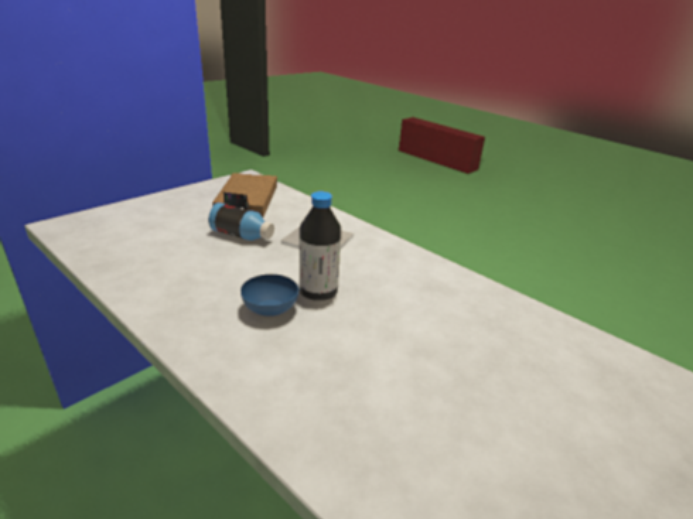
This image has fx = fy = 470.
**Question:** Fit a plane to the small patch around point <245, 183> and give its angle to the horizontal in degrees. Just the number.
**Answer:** 0

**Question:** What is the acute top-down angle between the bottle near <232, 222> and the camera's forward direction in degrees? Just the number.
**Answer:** 68

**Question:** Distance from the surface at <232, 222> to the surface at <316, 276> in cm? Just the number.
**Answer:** 25

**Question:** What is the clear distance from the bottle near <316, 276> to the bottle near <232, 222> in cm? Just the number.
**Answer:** 14

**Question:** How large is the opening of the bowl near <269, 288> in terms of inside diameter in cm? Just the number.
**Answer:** 8

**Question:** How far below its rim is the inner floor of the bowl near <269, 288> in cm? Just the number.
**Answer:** 3

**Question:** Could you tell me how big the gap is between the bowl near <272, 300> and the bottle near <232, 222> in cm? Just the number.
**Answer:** 15

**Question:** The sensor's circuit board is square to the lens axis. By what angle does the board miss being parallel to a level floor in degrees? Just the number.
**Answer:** 60

